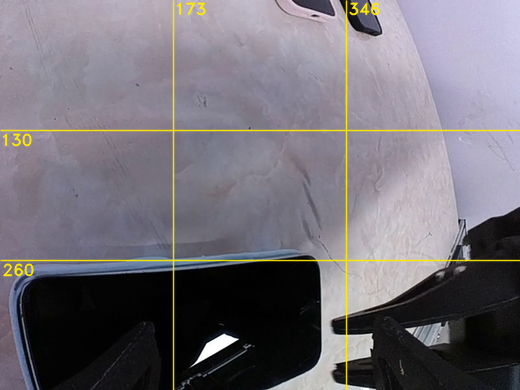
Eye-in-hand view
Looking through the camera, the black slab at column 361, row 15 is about 278 millimeters away.
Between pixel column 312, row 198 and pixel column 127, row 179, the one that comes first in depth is pixel column 127, row 179.
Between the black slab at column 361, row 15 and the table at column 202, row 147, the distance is 277 millimeters.
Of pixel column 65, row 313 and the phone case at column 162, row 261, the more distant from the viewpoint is the phone case at column 162, row 261.
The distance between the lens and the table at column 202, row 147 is 140 millimeters.
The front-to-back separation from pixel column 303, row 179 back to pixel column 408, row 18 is 312 millimeters.
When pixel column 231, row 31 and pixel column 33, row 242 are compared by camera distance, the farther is pixel column 231, row 31.
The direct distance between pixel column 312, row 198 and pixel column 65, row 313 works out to 158 millimeters.
